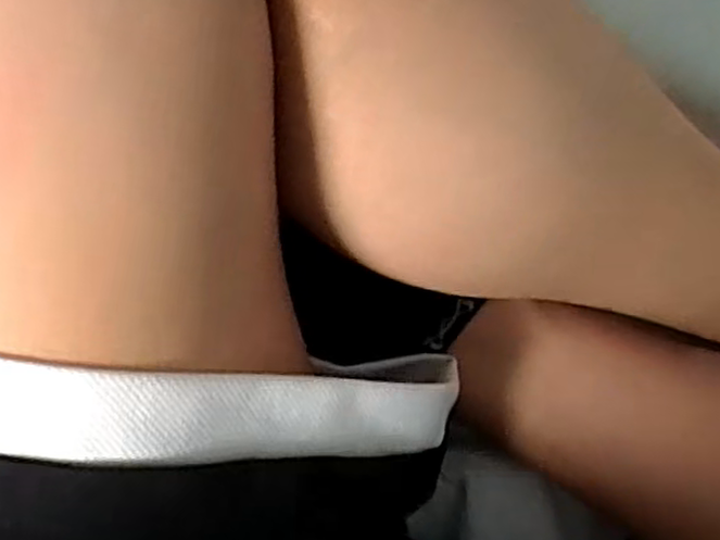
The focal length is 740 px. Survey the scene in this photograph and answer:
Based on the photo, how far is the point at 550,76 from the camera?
0.224 metres

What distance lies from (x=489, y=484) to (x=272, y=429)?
156 millimetres

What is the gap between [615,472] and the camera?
298mm

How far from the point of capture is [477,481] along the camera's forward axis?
35.4 centimetres

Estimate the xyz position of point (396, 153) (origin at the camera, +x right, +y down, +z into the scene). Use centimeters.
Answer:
(1.1, -3.4, 21.6)

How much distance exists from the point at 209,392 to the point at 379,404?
62mm

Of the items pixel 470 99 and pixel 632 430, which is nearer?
pixel 470 99

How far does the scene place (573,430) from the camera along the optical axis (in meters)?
0.298

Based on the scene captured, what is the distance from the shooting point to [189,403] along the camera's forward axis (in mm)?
216

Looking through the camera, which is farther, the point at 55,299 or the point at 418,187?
the point at 418,187

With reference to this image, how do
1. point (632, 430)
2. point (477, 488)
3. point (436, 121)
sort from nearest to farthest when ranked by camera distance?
point (436, 121) < point (632, 430) < point (477, 488)

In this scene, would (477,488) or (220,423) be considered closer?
(220,423)

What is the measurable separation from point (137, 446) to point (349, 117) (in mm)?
107

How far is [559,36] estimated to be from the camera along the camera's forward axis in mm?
228

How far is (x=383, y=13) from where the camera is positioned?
0.636ft

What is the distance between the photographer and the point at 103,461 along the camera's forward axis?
0.688 feet

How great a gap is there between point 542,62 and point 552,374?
0.434ft

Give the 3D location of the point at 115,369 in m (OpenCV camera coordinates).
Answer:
(-0.063, 0.026, 0.203)

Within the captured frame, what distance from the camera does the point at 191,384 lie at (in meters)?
0.215

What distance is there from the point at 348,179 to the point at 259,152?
2.8cm

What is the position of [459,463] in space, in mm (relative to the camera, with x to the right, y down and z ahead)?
(48, 91, 354)

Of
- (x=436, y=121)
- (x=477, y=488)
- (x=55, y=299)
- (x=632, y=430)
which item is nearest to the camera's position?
(x=55, y=299)
